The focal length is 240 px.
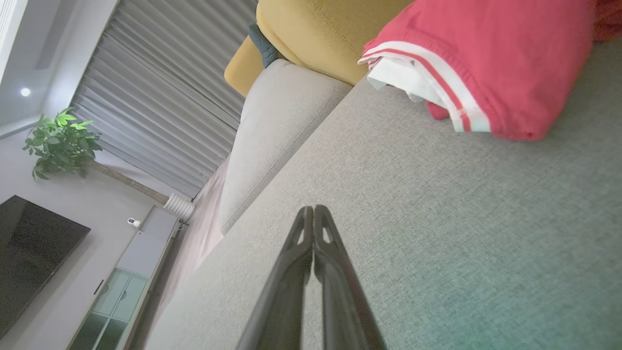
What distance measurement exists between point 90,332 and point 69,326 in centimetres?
35.5

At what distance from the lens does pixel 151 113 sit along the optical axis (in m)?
3.374

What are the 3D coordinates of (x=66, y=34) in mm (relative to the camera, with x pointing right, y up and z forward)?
(-2976, 1942, 2706)

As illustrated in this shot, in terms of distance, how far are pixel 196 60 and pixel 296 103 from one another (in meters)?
3.277

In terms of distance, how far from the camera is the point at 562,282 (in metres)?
0.096

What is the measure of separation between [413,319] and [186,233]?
3261mm

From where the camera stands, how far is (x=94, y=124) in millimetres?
3299

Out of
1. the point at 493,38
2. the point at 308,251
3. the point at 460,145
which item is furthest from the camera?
the point at 460,145

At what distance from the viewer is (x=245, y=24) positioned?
119.65 inches

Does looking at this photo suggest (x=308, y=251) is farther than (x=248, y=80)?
No

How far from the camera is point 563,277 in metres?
0.097

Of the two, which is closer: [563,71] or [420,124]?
[563,71]

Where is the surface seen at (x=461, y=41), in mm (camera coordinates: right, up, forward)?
(95, 96, 146)

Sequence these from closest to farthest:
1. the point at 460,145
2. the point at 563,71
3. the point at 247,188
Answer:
1. the point at 563,71
2. the point at 460,145
3. the point at 247,188

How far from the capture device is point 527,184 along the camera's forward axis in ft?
0.401

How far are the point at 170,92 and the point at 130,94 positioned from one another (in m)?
0.528

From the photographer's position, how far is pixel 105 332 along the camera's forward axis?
70.78 inches

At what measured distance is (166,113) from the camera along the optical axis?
3.408m

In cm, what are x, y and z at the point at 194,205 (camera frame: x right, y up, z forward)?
(-174.6, -16.3, 357.2)

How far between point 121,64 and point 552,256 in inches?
167.79

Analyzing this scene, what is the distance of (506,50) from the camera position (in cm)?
12.2

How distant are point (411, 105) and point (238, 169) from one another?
631mm
